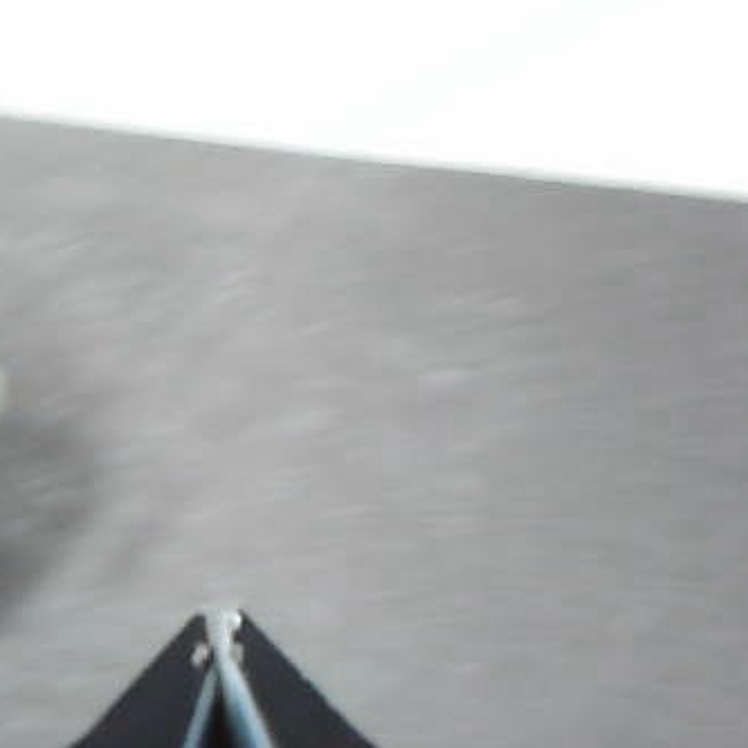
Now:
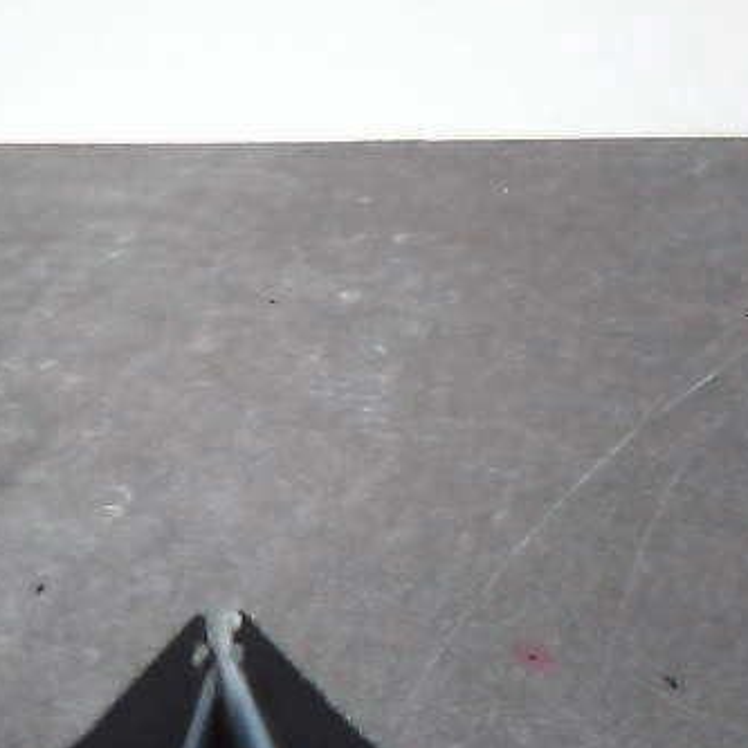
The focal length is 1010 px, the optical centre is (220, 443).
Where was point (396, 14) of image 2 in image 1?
[520, 55]
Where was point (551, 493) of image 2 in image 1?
[611, 631]
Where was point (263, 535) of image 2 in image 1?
[358, 645]
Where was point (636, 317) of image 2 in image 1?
[712, 435]
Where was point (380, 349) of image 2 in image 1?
[472, 444]
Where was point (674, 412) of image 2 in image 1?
[732, 554]
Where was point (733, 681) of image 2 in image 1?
out of view
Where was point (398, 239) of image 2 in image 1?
[497, 307]
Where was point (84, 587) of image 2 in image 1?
hidden
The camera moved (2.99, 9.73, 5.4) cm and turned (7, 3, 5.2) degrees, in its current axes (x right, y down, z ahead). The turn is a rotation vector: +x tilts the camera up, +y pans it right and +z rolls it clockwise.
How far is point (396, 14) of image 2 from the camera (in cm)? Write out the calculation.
Same point in image 1: (520, 55)
Lens distortion: small
With the camera's turn undone = (520, 55) rotated by (-7, -3, -5.2) degrees = (424, 173)
Disparity in y = 173 − 14 = 159 px
Pixels from centre = 173 − 443 = -270 px
Depth = (focal length × move down − pixels from centre × move ahead) ÷ disparity = (1010 × 9.73 − (-270) × 5.4) ÷ 159 = (9827.3 − (-1458)) ÷ 159 = 11285.3 ÷ 159 = 71.0 cm
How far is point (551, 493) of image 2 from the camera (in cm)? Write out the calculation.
Same point in image 1: (611, 631)
Lens distortion: small
With the camera's turn undone = (611, 631) rotated by (-7, -3, -5.2) degrees = (583, 722)
Disparity in y = 722 − 493 = 229 px
Pixels from centre = 722 − 443 = 279 px
Depth = (focal length × move down − pixels from centre × move ahead) ÷ disparity = (1010 × 9.73 − 279 × 5.4) ÷ 229 = (9827.3 − 1506.6) ÷ 229 = 8320.7 ÷ 229 = 36.3 cm
